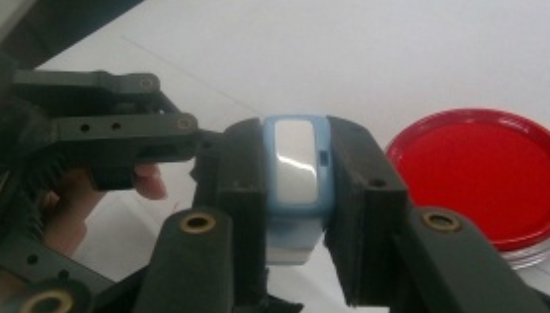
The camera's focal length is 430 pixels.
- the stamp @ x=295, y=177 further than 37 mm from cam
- yes
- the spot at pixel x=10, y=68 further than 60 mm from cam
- yes
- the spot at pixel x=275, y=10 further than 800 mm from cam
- no
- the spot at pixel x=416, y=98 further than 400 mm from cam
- no
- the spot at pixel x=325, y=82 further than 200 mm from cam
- yes
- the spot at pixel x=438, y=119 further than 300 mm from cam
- no
